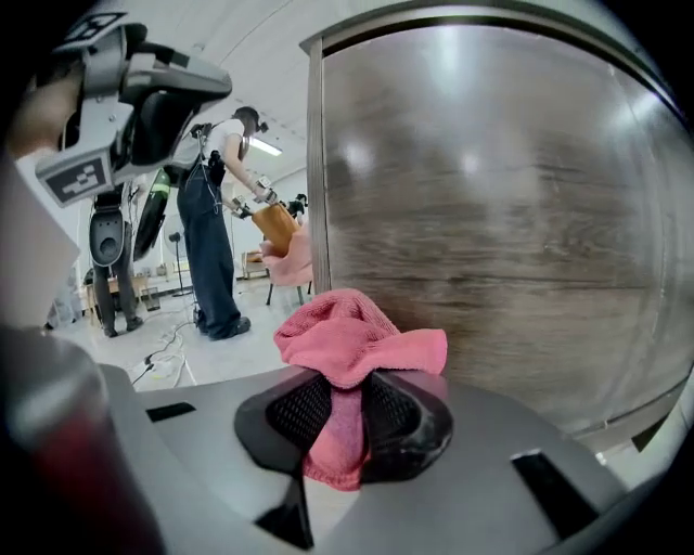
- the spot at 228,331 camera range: 84.6 cm
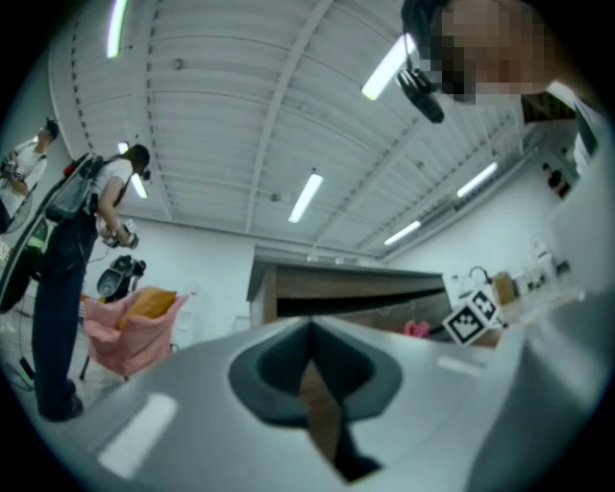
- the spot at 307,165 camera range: 215.6 cm
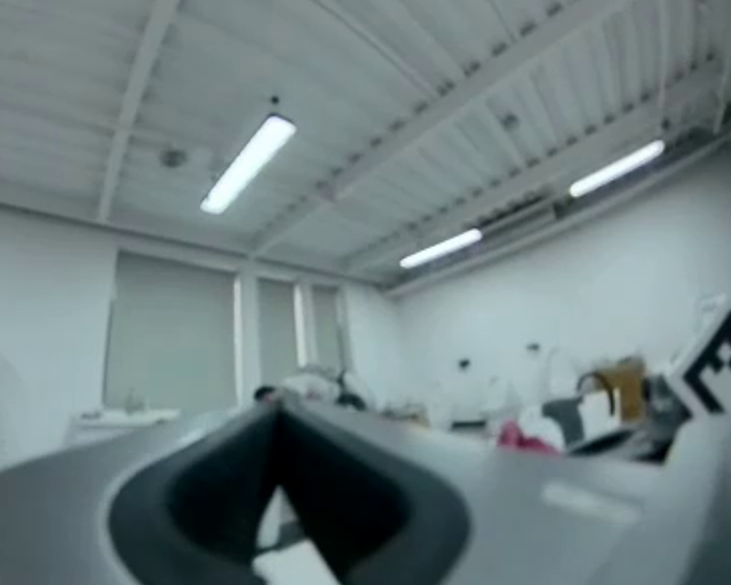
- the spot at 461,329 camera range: 516.8 cm
